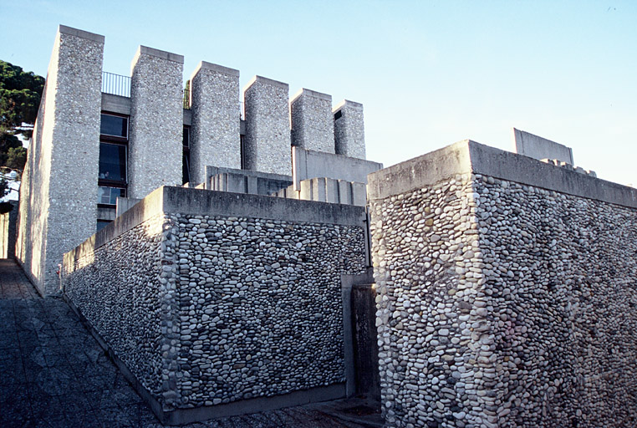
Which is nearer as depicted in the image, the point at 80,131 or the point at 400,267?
the point at 400,267

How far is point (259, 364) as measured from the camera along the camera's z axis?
31.4ft

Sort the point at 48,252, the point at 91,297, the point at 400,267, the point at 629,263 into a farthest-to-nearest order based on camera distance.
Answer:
the point at 48,252 → the point at 91,297 → the point at 629,263 → the point at 400,267

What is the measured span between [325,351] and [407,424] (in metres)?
3.86

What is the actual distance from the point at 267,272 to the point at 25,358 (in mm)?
6308

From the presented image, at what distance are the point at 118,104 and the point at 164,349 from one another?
61.7 feet

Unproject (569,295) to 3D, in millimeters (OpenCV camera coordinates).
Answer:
(4101, 1331, 7461)

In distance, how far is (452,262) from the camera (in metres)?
6.68

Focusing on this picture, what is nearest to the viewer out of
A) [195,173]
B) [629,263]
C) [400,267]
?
[400,267]

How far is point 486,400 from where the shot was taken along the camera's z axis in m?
6.07

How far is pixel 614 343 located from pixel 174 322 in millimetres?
7974

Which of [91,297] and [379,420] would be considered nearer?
[379,420]

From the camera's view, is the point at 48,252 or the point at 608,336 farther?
the point at 48,252

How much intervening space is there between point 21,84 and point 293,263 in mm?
25177

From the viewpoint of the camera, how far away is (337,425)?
8477mm

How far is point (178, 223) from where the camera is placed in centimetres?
910

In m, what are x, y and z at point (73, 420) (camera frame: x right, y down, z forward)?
(-4.44, 3.74, 8.30)

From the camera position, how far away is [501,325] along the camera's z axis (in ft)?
20.9

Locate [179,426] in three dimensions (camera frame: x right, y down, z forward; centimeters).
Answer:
(-254, 388, 834)

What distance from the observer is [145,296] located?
9648 millimetres

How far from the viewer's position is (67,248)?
20.1 metres

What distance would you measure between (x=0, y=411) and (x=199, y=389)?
3591 mm

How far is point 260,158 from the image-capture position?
2714 cm
